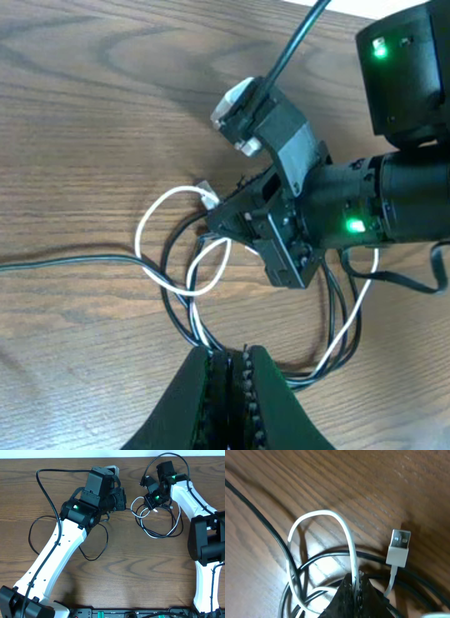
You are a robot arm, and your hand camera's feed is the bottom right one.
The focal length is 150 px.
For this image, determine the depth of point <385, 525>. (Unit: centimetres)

roughly 11.6 centimetres

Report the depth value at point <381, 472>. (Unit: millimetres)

roughly 113 millimetres

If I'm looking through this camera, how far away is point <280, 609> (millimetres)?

roughly 153 millimetres

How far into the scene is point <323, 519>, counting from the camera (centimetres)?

roughly 13.3 centimetres

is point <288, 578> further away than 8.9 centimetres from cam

yes

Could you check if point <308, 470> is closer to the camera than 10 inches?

yes

